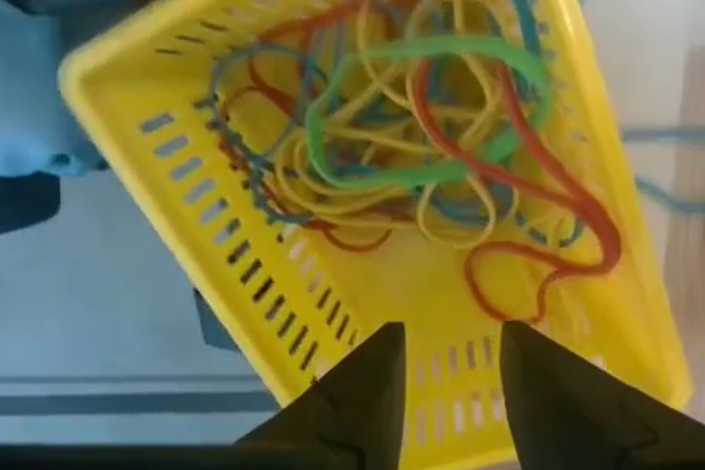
lateral correction for the yellow bin at pixel column 302, row 297: left
the yellow bin at pixel column 302, row 297 forward separation from the fingertips along the gripper's pointing direction (cm): 7
